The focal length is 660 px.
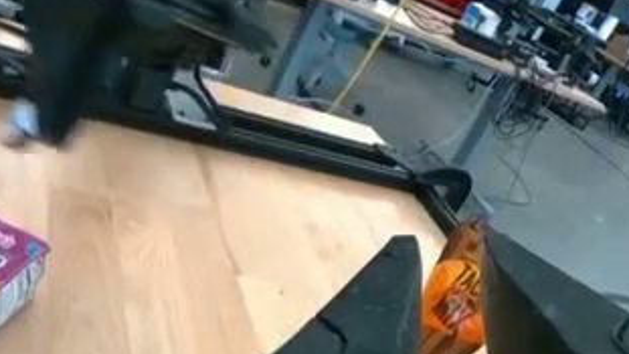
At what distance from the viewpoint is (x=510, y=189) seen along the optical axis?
3.613 m

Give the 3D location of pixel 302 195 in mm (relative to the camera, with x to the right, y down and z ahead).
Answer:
(-11, 19, 717)

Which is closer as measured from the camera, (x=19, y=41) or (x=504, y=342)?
(x=504, y=342)

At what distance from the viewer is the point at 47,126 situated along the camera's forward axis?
32.5 cm

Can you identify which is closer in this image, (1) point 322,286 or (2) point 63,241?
(2) point 63,241

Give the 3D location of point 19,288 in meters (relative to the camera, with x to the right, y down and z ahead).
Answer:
(-0.168, 0.063, 0.397)

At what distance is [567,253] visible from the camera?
3.174 metres

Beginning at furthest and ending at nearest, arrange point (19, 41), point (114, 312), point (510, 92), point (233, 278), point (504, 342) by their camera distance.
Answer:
point (510, 92) → point (19, 41) → point (233, 278) → point (114, 312) → point (504, 342)

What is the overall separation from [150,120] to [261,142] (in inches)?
4.87

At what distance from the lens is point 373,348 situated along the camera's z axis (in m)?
0.067

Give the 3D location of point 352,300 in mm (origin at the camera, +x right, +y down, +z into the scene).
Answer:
(5, 15, 80)

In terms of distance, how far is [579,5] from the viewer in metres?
4.849

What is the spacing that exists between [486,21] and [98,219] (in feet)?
8.552

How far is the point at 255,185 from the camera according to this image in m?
0.690

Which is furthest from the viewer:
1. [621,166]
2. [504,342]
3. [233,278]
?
[621,166]

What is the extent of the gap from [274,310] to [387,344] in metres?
0.463

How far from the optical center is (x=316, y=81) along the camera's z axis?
367.8cm

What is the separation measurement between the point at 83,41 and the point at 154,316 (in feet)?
0.713

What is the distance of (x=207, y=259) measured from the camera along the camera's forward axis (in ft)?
1.782

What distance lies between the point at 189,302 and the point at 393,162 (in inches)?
17.10

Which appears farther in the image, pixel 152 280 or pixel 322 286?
pixel 322 286

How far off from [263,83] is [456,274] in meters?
2.946

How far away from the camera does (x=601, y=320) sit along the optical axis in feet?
0.232
